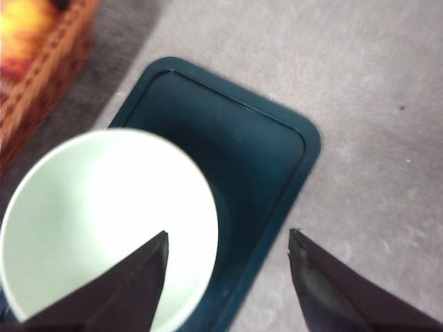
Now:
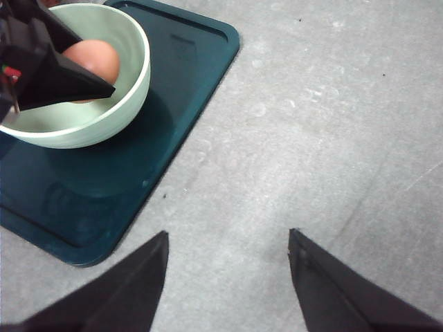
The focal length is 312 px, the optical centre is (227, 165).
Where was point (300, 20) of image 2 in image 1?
[402, 108]
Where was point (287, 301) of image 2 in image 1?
out of view
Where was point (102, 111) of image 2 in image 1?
hidden
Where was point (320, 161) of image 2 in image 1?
out of view
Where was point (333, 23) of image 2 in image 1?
out of view
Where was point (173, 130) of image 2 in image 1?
[236, 280]
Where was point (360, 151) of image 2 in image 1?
out of view
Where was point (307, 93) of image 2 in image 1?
[406, 232]
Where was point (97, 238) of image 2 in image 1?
out of view
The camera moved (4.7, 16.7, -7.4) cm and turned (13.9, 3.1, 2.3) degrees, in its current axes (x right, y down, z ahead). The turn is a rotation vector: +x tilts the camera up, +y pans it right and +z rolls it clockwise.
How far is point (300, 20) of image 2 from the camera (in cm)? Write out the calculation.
Match in image 1: (402, 108)
Lens distortion: small
With the camera's turn undone = (402, 108) rotated by (-13.9, -3.1, -2.3) degrees = (377, 179)
Disparity in y = 179 - 20 = 159 px
Pixels from centre = 179 - 165 = 14 px
Depth = (focal length * move down - pixels from centre * move ahead) / disparity = (312 * 16.7 - 14 * (-7.4)) / 159 = (5210.4 - (-103.6)) / 159 = 5314 / 159 = 33.4 cm
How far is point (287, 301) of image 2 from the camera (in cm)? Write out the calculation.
Match in image 1: out of view, so can't triangulate
Depth ≈ 21.9 cm
